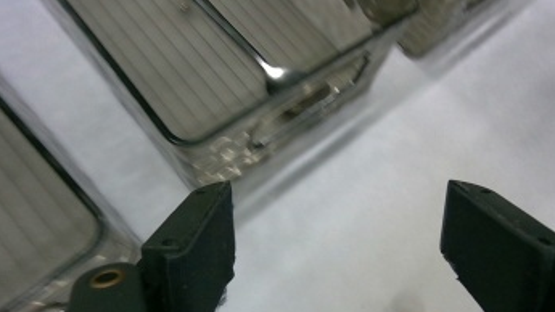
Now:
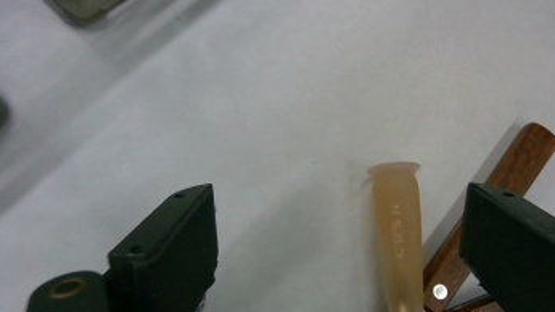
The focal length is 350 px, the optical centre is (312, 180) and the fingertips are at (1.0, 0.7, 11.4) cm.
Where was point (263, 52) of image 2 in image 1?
[327, 221]
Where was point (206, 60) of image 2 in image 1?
[288, 225]
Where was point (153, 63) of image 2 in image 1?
[252, 227]
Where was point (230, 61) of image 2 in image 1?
[305, 227]
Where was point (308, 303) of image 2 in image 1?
out of view
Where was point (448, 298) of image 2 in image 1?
out of view
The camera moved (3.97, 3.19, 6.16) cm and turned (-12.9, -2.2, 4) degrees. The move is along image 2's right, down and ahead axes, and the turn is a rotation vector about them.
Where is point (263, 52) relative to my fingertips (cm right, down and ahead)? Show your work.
In image 1: (327, 221)
Lens distortion: small
Without the rotation = (327, 221) rotated by (12.9, 2.2, -4) degrees = (341, 140)
Disparity in y = 140 − 52 = 88 px
Pixels from centre = 140 − 180 = -40 px
Depth = (focal length × move down − pixels from centre × move ahead) / disparity = (350 × 3.19 − (-40) × 6.16) / 88 = (1116.5 − (-246.4)) / 88 = 1362.9 / 88 = 15.5 cm
Right of the camera = (x − centre x) × depth / focal length = (263 − 312) × 15.5 / 350 = -2.2 cm
Down from the camera = (y − centre y) × depth / focal length = (52 − 180) × 15.5 / 350 = -5.7 cm
Offset = (right, down, depth) − fingertips = (-2.2, -5.7, 15.5) − (1.0, 0.7, 11.4) = (-3.2, -6.4, 4.1) cm
Would closing now pinch that exact spot? no
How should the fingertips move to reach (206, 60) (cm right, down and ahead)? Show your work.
In image 1: (288, 225)
Lens distortion: small
Without the rotation = (288, 225) rotated by (12.9, 2.2, -4) degrees = (302, 147)
Disparity in x = 302 − 206 = 96 px
Pixels from centre = 302 − 312 = -10 px
Depth = (focal length × move right − pixels from centre × move ahead) / disparity = (350 × 3.97 − (-10) × 6.16) / 96 = (1389.5 − (-61.6)) / 96 = 1451.1 / 96 = 15.1 cm
Right of the camera = (x − centre x) × depth / focal length = (206 − 312) × 15.1 / 350 = -4.6 cm
Down from the camera = (y − centre y) × depth / focal length = (60 − 180) × 15.1 / 350 = -5.2 cm
Offset = (right, down, depth) − fingertips = (-4.6, -5.2, 15.1) − (1.0, 0.7, 11.4) = (-5.6, -5.9, 3.7) cm
Would closing now pinch that exact spot? no
